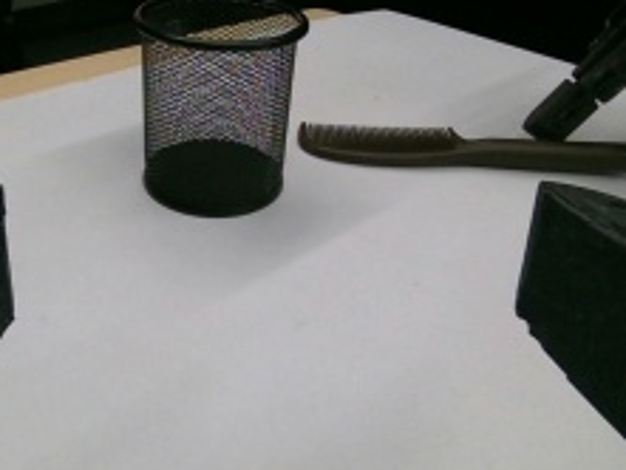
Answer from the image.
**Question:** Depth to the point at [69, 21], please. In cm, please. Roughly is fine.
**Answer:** ~124 cm.

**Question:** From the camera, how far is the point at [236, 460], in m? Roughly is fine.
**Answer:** ~0.22 m.

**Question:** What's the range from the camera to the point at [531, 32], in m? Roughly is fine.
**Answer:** ~1.28 m.

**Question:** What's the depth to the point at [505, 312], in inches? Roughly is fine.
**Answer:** ~12 in.

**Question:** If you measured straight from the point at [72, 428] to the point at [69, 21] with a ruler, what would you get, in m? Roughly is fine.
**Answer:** ~1.23 m.

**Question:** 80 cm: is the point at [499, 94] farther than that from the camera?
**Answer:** No.

